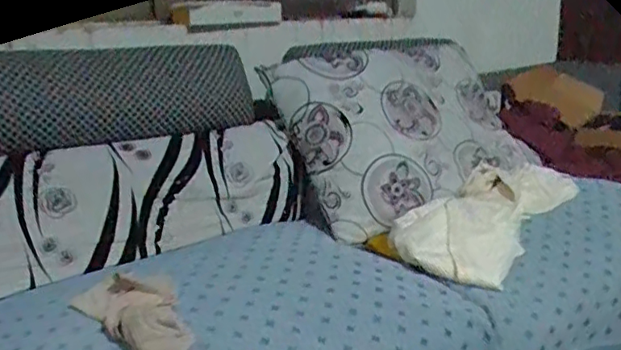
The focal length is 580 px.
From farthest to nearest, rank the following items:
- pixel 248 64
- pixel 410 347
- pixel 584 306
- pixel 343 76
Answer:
pixel 248 64
pixel 343 76
pixel 584 306
pixel 410 347

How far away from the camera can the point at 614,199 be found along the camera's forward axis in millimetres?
1535

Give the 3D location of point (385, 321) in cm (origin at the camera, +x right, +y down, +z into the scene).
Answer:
(13.7, 26.6, 105.4)

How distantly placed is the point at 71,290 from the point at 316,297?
1.471ft

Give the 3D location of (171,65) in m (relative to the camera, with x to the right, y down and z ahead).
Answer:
(-0.286, -0.224, 1.189)

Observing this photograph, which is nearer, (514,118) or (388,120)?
(388,120)

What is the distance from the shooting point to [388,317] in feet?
3.490

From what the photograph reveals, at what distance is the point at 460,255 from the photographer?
1.267 meters

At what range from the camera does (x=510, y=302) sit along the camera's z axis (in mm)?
1175

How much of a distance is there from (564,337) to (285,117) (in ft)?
2.765

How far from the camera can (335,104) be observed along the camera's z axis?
1.548m

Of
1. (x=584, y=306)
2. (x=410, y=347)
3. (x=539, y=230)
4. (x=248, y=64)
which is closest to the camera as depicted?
(x=410, y=347)

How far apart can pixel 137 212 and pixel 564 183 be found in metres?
1.107

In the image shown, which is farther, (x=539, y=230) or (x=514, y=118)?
(x=514, y=118)

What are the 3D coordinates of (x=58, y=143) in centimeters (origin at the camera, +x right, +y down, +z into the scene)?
(-56.8, -7.2, 130.6)

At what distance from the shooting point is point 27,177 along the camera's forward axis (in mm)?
1185

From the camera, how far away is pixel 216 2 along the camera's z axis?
4.751 ft

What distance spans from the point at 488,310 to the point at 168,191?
735mm

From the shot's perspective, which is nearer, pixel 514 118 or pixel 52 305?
pixel 52 305

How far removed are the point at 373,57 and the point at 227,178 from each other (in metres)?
0.534

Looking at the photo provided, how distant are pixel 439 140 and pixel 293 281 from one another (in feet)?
2.191

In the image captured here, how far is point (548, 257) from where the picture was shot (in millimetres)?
1289

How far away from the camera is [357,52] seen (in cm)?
158.9
